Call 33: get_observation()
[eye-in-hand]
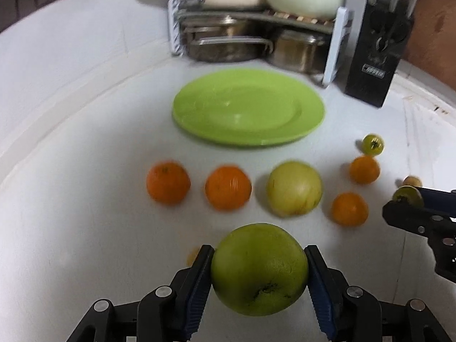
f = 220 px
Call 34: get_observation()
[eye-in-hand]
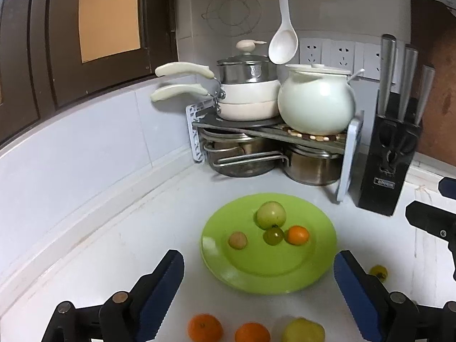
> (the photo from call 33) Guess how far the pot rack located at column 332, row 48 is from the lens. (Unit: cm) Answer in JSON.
{"estimate_cm": 31}
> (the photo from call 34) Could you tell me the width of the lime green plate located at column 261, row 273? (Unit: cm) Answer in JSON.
{"estimate_cm": 22}
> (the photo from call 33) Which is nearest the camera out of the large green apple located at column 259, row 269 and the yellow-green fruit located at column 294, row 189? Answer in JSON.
{"estimate": "large green apple"}
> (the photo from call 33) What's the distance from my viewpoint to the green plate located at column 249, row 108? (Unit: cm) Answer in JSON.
{"estimate_cm": 31}
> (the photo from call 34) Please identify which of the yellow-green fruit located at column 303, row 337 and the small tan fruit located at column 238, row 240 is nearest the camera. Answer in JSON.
{"estimate": "yellow-green fruit"}
